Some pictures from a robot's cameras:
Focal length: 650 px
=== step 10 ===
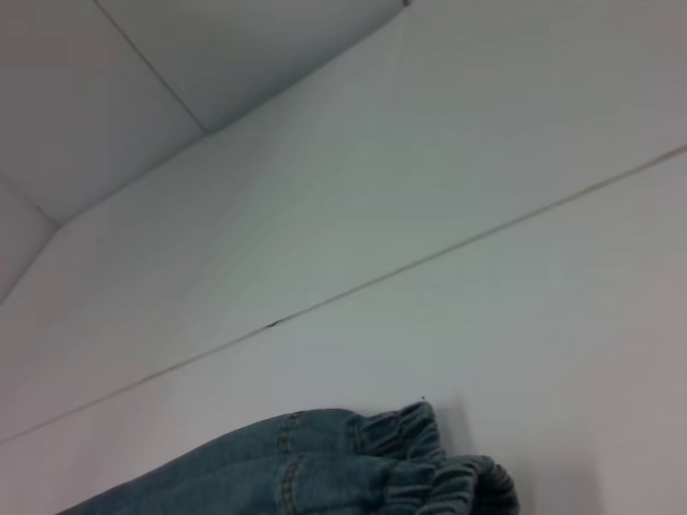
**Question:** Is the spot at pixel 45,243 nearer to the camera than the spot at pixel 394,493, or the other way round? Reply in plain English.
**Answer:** Between the spot at pixel 394,493 and the spot at pixel 45,243, the one more in the foreground is the spot at pixel 394,493.

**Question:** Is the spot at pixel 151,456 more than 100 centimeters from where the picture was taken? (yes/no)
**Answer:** no

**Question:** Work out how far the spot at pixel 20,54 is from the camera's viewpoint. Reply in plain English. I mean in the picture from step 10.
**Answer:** Relative to the camera, the spot at pixel 20,54 sits at a depth of 104.1 centimeters.

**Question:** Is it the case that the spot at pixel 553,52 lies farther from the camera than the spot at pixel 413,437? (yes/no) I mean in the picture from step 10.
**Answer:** yes

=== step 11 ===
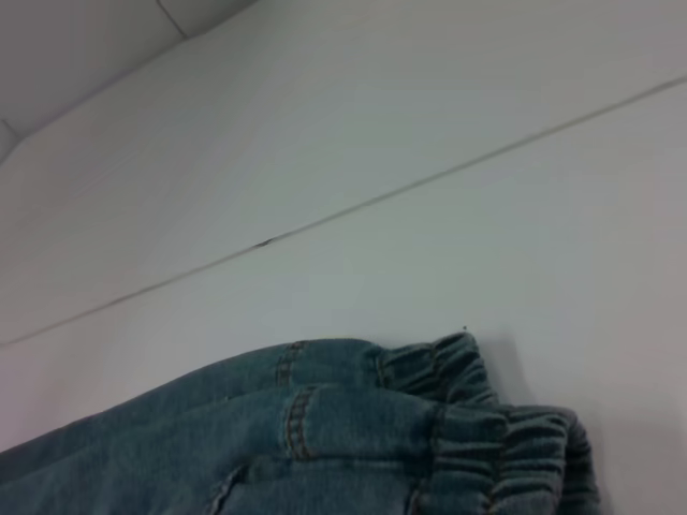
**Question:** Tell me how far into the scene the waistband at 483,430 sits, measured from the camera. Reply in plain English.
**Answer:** In camera coordinates, the waistband at 483,430 has a depth of 21.8 centimeters.

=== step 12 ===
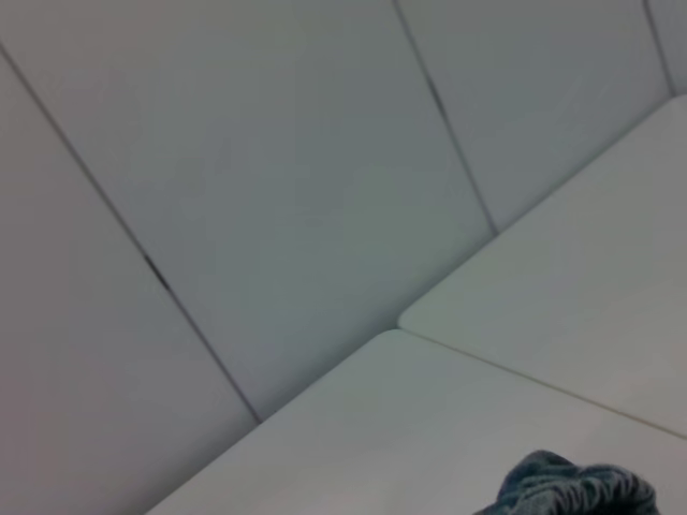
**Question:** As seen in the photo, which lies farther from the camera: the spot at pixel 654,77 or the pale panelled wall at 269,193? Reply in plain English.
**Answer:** Given the spot at pixel 654,77 and the pale panelled wall at 269,193, the farther one from the lens is the spot at pixel 654,77.

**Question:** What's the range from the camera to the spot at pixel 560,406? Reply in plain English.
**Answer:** Looking through the camera, the spot at pixel 560,406 is about 54.5 centimeters away.

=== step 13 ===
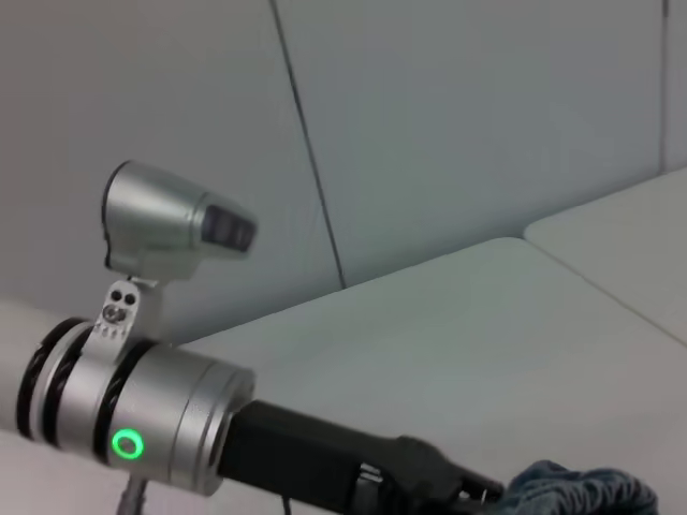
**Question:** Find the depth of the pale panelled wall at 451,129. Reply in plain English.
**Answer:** In camera coordinates, the pale panelled wall at 451,129 has a depth of 66.2 centimeters.

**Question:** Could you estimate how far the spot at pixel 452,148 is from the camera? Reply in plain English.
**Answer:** The spot at pixel 452,148 is at a depth of 67.2 centimeters.

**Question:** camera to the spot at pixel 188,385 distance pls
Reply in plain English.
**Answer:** The spot at pixel 188,385 has a depth from the camera of 29.1 centimeters.

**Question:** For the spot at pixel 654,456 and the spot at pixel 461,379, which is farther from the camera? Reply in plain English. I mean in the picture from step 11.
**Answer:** Between the spot at pixel 461,379 and the spot at pixel 654,456, the one that lies farther from the camera is the spot at pixel 461,379.

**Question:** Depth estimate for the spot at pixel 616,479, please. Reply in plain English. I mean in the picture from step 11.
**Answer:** From the look of it, the spot at pixel 616,479 is 21.4 centimeters from the camera.

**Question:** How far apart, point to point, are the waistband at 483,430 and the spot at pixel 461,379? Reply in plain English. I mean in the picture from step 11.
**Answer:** The estimated distance from the spot at pixel 461,379 to the waistband at 483,430 is 3.8 centimeters.

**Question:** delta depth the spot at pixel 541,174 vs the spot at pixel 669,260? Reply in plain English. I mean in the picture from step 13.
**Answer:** Depth-wise, the spot at pixel 541,174 exceeds the spot at pixel 669,260 by 10.5 centimeters.

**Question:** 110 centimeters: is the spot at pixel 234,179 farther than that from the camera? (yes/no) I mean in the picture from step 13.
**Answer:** no

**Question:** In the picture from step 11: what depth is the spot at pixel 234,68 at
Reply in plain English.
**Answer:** The spot at pixel 234,68 lies at roughly 77.5 centimeters from the camera.

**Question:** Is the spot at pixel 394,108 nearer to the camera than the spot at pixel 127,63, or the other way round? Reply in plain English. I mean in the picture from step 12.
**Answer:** Between the spot at pixel 127,63 and the spot at pixel 394,108, the lens is nearest to the spot at pixel 127,63.

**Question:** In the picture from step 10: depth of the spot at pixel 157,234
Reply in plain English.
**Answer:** The z-distance from the camera to the spot at pixel 157,234 is 87.8 centimeters.

